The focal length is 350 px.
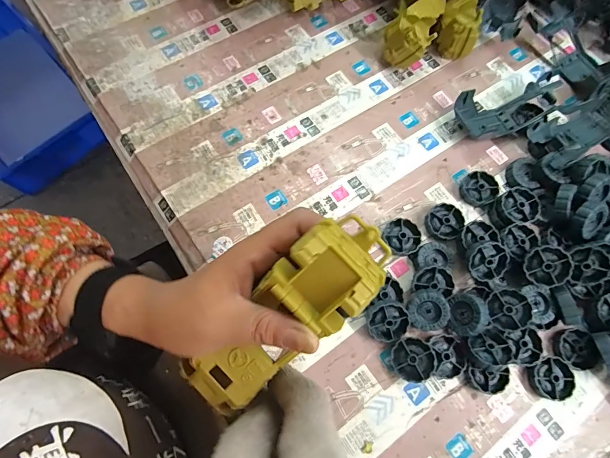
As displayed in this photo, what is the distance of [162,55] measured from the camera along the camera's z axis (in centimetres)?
45.8

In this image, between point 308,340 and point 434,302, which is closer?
point 308,340

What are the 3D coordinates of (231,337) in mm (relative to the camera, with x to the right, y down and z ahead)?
(-44, 65, 210)

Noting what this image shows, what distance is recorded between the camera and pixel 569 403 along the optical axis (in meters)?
0.341

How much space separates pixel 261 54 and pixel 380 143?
0.198m

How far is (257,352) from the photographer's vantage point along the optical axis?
0.243m

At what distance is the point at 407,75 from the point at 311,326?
0.379 metres

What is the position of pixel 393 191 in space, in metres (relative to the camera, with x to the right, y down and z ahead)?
(0.098, -0.042, 0.396)

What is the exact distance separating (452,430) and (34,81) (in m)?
1.669

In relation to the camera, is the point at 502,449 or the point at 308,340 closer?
the point at 308,340

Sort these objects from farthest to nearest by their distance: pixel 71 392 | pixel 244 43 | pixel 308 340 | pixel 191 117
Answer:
pixel 244 43 → pixel 191 117 → pixel 71 392 → pixel 308 340

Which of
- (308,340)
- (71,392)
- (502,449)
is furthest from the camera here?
(502,449)

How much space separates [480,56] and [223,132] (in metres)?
0.349

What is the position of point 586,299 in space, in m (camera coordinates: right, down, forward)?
(0.289, 0.072, 0.364)

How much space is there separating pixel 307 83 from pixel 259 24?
0.122 metres

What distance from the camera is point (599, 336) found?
33.7 cm

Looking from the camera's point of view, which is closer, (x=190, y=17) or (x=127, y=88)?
(x=127, y=88)

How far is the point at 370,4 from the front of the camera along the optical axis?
0.500 metres

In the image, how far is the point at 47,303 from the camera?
0.248m

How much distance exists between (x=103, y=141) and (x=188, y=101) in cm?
91.5

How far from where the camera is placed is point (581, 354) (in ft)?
1.123

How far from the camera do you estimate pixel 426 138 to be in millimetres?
420

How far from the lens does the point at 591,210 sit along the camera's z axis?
0.352m
